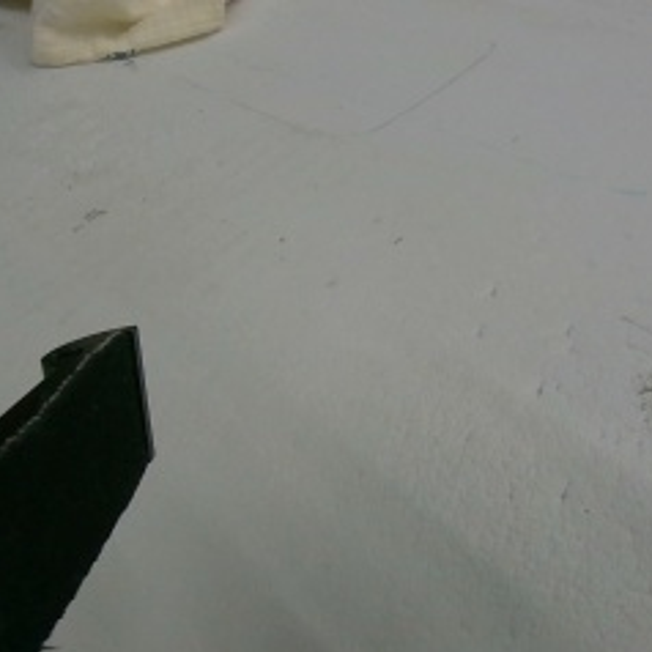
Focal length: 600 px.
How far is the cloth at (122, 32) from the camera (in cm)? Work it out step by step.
Physical span: about 9.5 cm
Opposite edges: (34, 32), (204, 32)
Span in pixels = 204 - 34 = 170 px
Distance = focal length * physical span / span in pixels = 600 * 9.5 / 170 = 33.5 cm
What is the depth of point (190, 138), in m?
0.282
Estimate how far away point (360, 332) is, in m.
0.196
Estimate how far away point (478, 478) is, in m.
0.160
